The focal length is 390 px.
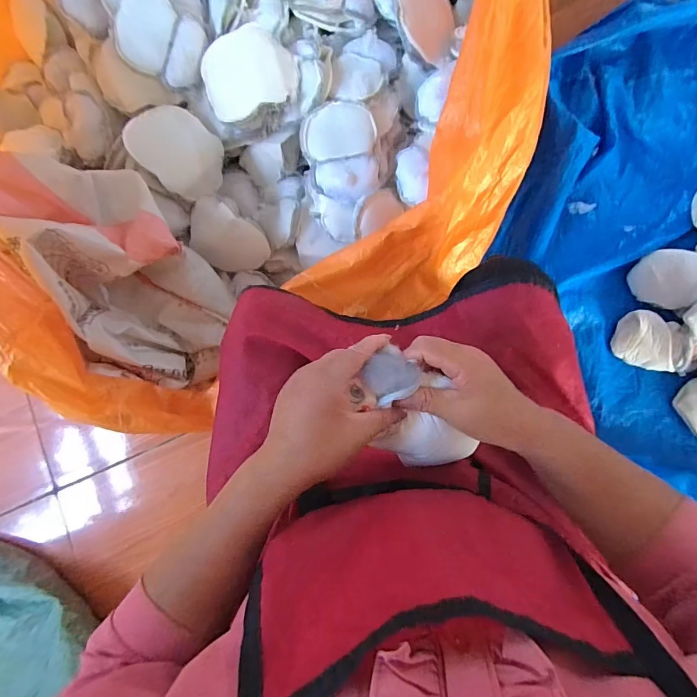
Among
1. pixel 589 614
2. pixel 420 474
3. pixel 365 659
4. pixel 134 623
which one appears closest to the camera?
pixel 365 659

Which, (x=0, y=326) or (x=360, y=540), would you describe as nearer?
(x=360, y=540)

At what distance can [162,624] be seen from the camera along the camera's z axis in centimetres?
28.7

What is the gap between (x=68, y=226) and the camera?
1.901ft

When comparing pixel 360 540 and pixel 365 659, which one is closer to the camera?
pixel 365 659

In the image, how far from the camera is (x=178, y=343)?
74.0cm

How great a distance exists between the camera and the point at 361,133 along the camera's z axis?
690 mm

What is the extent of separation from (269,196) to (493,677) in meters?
0.839

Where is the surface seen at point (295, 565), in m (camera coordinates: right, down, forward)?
(-0.036, 0.147, 0.261)

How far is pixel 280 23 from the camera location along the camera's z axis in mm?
724

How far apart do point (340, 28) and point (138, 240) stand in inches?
21.89

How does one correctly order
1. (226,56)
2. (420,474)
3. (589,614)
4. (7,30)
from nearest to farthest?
(589,614)
(420,474)
(226,56)
(7,30)

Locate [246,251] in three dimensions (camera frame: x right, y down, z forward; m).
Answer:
(-0.215, -0.204, 0.813)

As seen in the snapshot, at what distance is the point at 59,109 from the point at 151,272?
381mm

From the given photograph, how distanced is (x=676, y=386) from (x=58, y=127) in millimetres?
1373

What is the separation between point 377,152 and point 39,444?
41.51 inches

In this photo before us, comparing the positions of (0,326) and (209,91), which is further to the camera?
(209,91)

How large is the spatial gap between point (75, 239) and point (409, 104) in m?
0.649

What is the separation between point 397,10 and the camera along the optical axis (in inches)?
25.31

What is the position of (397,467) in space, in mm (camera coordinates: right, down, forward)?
(53, 128, 416)

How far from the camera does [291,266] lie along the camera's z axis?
830mm

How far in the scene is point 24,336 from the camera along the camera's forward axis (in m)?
0.498

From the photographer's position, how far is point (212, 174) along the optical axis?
766 mm
